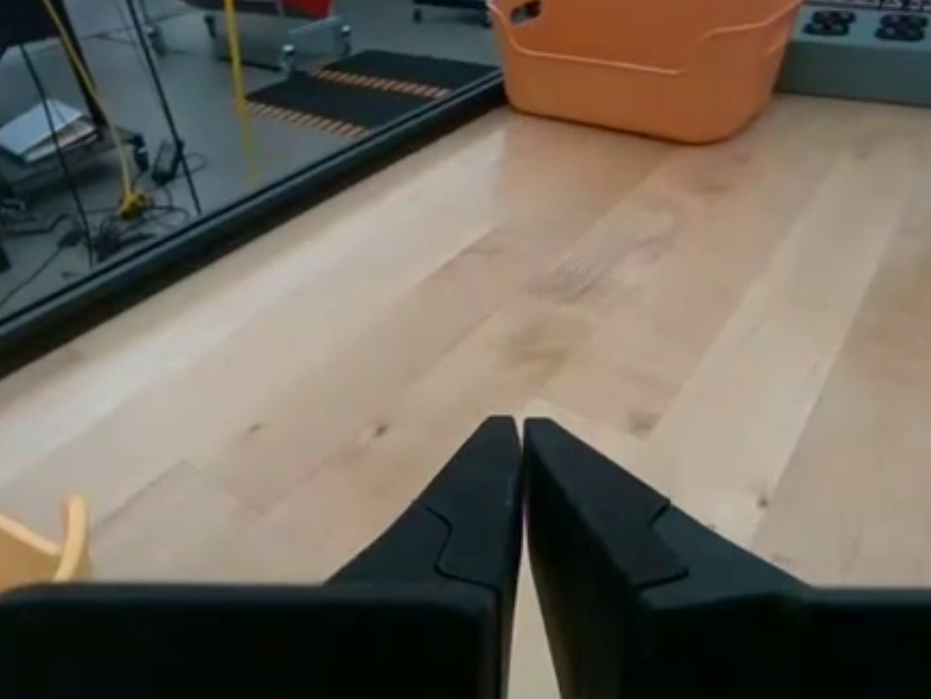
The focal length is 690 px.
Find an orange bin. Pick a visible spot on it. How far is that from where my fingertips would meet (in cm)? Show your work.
Where the fingertips would meet: at (529, 455), depth ≈ 11.0 cm
Orange bin: at (626, 67), depth ≈ 45.8 cm
Forward = object depth − fingertip depth = 45.8 − 11.0 = 34.8 cm
Right of the fingertips ≈ 9.7 cm
Down from the fingertips ≈ -19.6 cm
Distance = √(forward² + right² + down²) = √(34.8² + 9.7² + (-19.6)²) = 41.1 cm
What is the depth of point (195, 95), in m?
3.459
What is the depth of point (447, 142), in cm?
50.1
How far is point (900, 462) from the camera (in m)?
0.237
